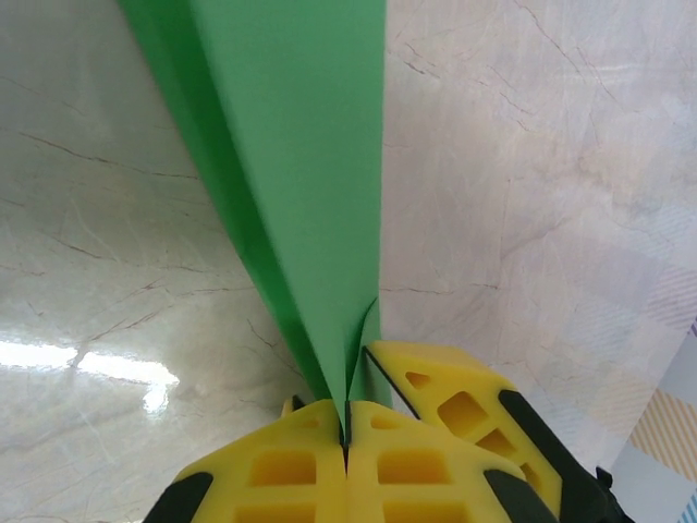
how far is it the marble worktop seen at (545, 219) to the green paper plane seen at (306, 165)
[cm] 15.7 cm.
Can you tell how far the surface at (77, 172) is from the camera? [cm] 9.9 cm.
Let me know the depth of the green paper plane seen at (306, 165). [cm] 13.3 cm.
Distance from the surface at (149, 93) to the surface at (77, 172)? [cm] 2.5 cm.
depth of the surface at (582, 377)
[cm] 36.3 cm.
